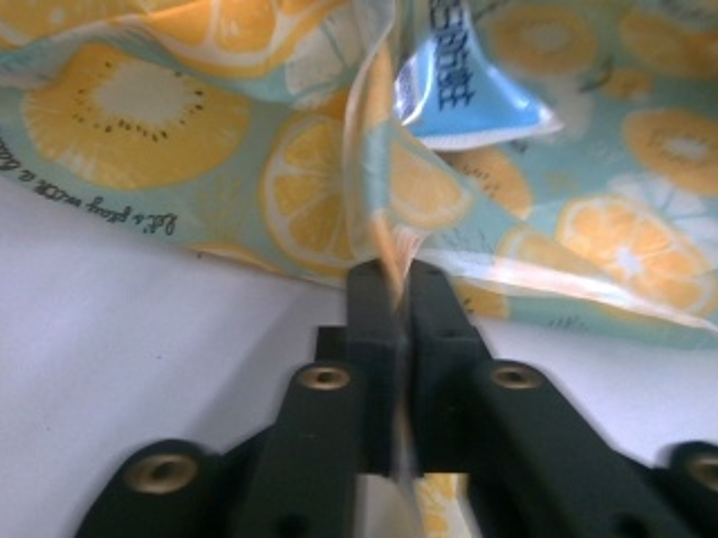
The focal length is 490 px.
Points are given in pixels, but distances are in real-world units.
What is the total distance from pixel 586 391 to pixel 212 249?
109 millimetres

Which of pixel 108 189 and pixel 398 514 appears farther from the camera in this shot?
pixel 108 189

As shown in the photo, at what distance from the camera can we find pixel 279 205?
12.0 cm

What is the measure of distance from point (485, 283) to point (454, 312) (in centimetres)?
3.3

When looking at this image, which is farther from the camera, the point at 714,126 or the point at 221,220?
the point at 714,126

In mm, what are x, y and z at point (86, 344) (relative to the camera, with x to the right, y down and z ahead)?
(-71, 20, 124)

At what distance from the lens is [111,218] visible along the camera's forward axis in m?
0.125

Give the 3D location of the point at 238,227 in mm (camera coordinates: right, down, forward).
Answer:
(-31, -11, 123)

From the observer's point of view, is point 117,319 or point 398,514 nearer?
point 398,514

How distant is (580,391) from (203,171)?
115mm

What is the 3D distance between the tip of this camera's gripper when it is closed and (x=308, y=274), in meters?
0.025

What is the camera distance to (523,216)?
15.4 centimetres

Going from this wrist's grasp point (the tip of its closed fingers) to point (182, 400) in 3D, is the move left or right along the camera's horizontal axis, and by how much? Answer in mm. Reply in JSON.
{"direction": "left", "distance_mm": 51}

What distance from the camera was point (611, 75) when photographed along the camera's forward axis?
0.639 ft

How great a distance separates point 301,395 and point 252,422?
0.059 m

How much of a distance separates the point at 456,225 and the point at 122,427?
0.093 m

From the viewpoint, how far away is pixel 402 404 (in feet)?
0.258

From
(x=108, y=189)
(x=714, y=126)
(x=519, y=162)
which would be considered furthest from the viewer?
(x=714, y=126)

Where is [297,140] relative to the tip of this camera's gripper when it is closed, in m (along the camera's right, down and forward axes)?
(-0.023, -0.038, 0.007)

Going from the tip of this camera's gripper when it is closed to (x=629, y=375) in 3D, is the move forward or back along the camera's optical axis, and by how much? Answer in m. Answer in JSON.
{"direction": "forward", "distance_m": 0.023}

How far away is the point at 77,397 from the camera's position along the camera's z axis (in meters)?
0.117

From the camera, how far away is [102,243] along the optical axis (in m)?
0.139

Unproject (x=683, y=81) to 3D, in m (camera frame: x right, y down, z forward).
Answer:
(0.130, -0.076, 0.197)

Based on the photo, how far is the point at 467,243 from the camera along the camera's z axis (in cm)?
11.6

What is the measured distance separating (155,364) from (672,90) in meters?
0.214

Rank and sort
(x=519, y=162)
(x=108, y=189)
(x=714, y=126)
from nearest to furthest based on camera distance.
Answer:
(x=108, y=189), (x=519, y=162), (x=714, y=126)

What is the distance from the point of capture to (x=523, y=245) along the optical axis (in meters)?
0.127
